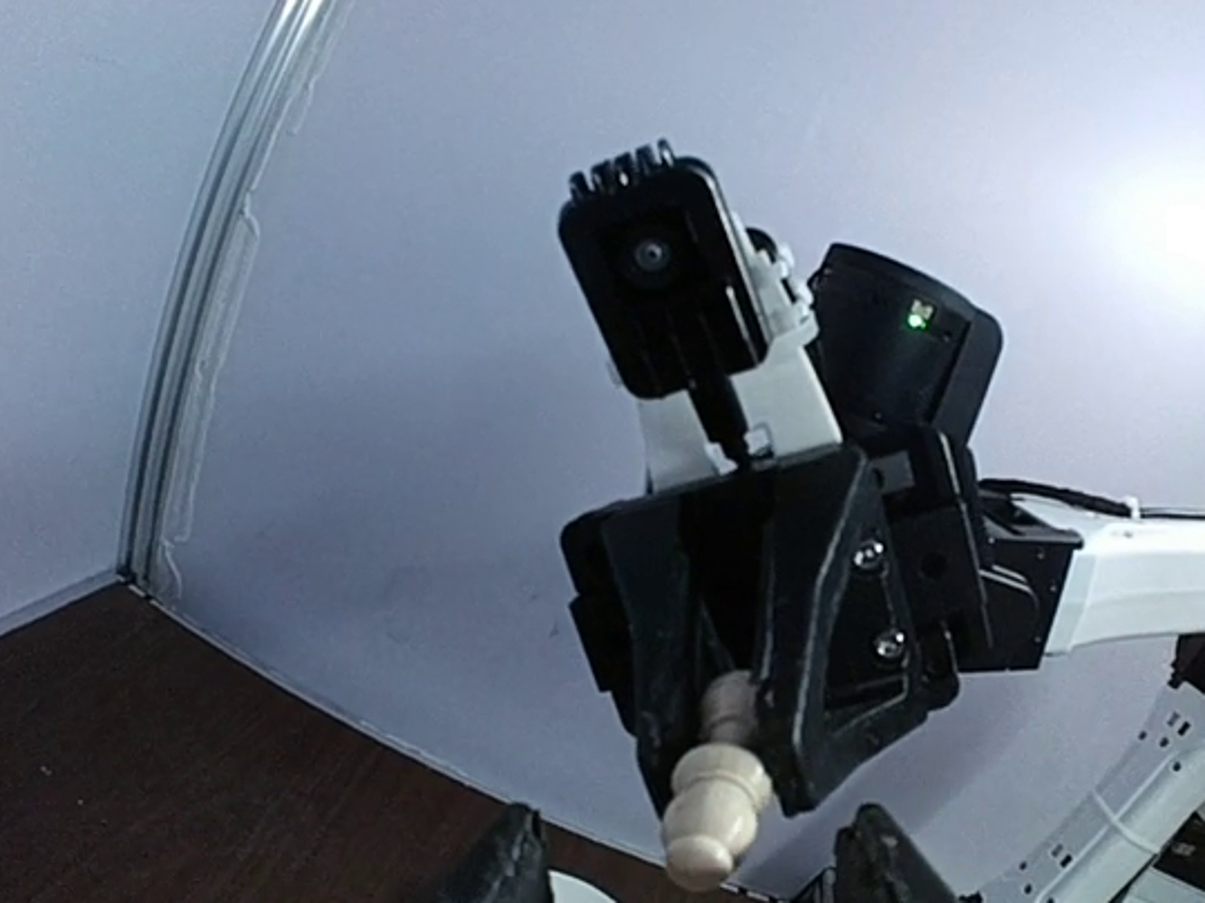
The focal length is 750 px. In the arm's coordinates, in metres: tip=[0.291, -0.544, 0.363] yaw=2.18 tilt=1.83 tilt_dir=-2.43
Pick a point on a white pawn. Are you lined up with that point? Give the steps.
White pawn: pixel (718, 781)
Spot straight below the gripper: (694, 840)
Gap right in the picture ≈ 0.000 m
Gap up in the picture ≈ 0.004 m
Picture right, in the arm's axes = (cos(yaw), sin(yaw)) = (cos(2.18), sin(2.18)) = (-0.572, 0.820)
Picture up, in the arm's axes = (-sin(yaw), cos(yaw)) = (-0.820, -0.572)
Move = gap right × picture right + gap up × picture up = 0.000 × (-0.572, 0.820) + 0.004 × (-0.820, -0.572) = (-0.003, -0.002) m
New position = tip + move = (0.291, -0.544) + (-0.003, -0.002) = (0.288, -0.546) m
Length of the move = √((-0.003)² + (-0.002)²) = 0.004 m
Lined up (within 0.02 m)? 0.004 < 0.02, so yes
